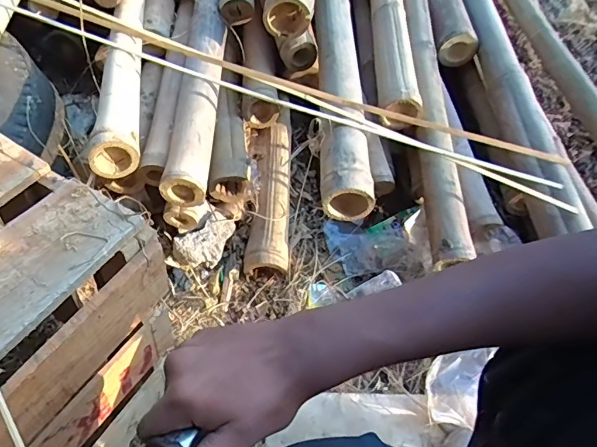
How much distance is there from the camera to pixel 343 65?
801mm

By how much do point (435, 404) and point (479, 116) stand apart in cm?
66.9

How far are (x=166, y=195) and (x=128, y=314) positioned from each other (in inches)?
12.00

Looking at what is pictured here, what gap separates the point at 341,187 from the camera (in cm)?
62.8

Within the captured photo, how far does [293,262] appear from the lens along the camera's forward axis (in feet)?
2.712

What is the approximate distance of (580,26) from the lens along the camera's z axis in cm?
143.2

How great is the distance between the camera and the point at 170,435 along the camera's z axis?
247mm

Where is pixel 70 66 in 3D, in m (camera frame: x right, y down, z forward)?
(-0.542, -0.374, 0.969)

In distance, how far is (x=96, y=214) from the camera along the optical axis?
0.349 metres

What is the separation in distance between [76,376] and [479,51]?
1074 millimetres

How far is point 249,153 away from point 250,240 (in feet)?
0.671

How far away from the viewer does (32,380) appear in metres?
0.287

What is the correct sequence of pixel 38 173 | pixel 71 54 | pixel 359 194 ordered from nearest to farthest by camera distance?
1. pixel 38 173
2. pixel 359 194
3. pixel 71 54

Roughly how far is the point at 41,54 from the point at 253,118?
563 mm

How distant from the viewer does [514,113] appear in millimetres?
901

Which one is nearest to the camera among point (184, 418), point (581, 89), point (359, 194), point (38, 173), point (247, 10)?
point (184, 418)

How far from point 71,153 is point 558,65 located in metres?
1.229

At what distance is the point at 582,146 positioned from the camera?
1166 mm

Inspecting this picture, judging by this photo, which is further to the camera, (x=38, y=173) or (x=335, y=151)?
(x=335, y=151)

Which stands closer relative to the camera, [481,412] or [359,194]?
[481,412]

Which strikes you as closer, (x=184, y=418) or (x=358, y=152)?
(x=184, y=418)

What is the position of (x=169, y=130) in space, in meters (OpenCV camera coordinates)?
(-0.220, -0.159, 0.712)

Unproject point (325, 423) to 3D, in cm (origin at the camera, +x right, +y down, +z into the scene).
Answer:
(3.9, 30.8, 66.2)
